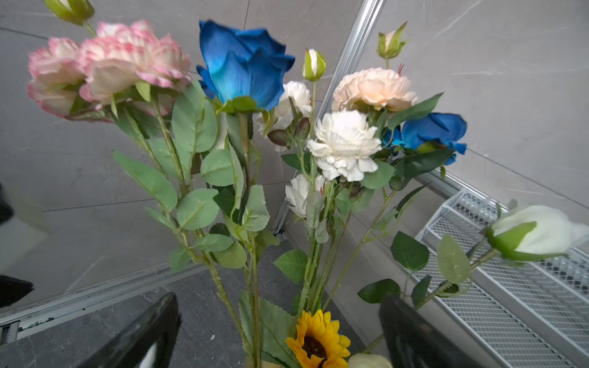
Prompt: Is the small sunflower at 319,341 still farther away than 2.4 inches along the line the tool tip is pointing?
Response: Yes

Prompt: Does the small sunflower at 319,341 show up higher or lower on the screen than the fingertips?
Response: Lower

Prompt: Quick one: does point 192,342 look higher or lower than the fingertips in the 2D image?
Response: Lower

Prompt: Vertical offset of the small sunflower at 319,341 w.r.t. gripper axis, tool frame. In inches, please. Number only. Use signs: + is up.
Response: -7

